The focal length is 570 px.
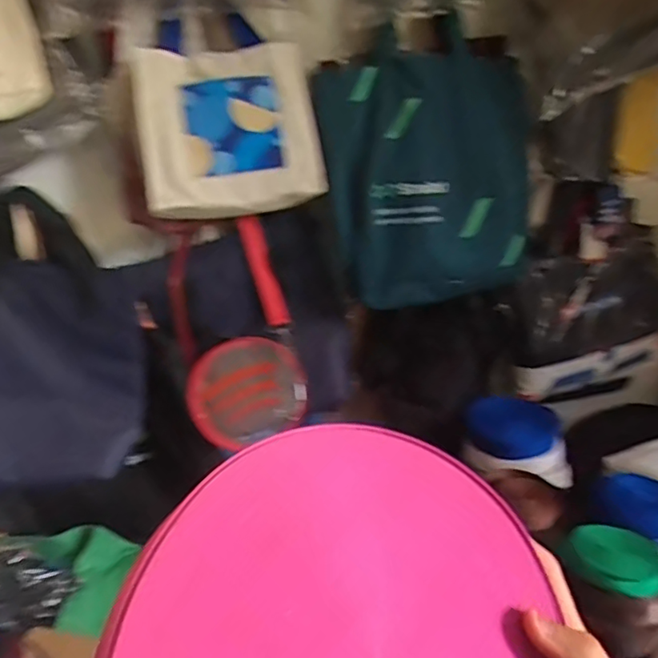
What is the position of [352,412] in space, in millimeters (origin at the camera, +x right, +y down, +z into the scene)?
(50, 176, 1209)

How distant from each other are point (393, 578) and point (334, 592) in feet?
0.101

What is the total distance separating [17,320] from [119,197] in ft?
0.911

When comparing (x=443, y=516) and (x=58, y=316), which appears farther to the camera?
(x=58, y=316)

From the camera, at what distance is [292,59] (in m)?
0.897

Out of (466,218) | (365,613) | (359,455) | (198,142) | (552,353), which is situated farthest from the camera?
(552,353)

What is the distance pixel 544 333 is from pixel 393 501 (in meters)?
1.080

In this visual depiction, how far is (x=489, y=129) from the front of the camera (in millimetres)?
918

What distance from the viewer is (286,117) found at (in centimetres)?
91.1

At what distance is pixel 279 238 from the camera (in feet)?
3.572

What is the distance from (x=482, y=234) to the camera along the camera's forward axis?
102.1 cm

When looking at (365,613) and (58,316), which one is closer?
(365,613)

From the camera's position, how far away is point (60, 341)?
3.358 ft

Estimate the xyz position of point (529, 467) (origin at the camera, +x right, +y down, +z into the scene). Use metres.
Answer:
(0.359, 0.247, 1.027)

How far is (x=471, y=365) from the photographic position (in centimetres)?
116.3

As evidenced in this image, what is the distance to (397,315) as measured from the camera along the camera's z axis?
1.109 metres

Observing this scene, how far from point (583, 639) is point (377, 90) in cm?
86.0

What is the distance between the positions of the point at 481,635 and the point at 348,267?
845 mm

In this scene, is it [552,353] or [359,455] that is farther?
[552,353]

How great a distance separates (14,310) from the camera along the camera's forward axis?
39.05 inches

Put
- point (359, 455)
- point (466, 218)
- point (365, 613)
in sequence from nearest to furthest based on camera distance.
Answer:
1. point (365, 613)
2. point (359, 455)
3. point (466, 218)

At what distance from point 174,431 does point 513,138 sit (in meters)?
0.812

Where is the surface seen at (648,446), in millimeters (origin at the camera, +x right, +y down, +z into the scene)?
(570, 209, 1023)
